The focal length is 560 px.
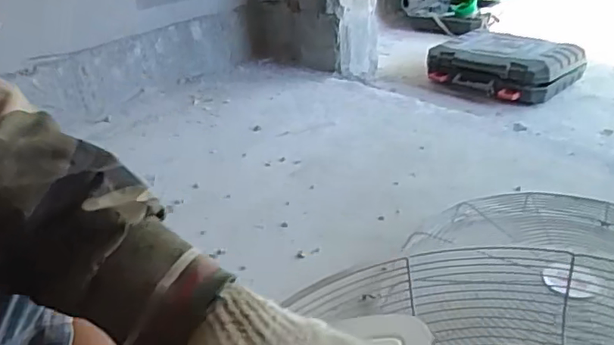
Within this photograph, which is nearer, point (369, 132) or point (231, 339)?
point (231, 339)

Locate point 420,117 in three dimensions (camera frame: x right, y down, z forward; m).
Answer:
(0.299, -0.145, 1.468)

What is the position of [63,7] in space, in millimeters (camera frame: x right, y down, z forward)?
(-696, -474, 1582)

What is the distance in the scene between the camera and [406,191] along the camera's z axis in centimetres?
117.6

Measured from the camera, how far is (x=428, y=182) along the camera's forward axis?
1192 mm

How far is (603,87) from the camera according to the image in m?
1.598

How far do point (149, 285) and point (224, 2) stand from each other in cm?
166.5

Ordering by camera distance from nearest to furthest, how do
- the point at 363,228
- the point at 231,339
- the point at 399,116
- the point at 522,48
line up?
the point at 231,339, the point at 363,228, the point at 399,116, the point at 522,48

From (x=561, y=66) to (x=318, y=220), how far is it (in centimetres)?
91.4

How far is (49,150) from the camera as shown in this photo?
30.0 cm

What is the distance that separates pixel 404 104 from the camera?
155.3cm

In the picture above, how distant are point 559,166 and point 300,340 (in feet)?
3.584

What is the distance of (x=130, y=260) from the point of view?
0.282 metres

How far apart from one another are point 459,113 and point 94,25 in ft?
3.514

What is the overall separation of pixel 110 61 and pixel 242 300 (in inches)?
61.20

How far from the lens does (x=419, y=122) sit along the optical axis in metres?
1.435

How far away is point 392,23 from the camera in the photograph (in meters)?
2.371

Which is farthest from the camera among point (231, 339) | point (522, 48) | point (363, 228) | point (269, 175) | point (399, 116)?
point (522, 48)

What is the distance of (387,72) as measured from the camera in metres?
1.911

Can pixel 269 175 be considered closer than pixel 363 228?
No

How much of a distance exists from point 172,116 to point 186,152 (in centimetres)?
19.0

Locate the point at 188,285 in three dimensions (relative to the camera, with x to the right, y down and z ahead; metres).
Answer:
(-0.060, 0.058, 0.286)

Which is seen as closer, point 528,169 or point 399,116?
point 528,169
